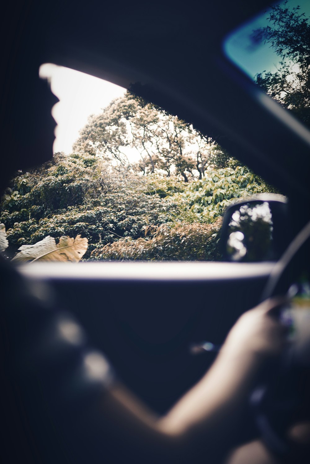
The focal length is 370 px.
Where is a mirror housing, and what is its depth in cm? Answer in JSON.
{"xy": [255, 229], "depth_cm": 105.7}
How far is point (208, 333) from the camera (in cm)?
86.8
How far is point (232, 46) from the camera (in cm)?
113.4
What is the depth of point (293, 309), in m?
0.79
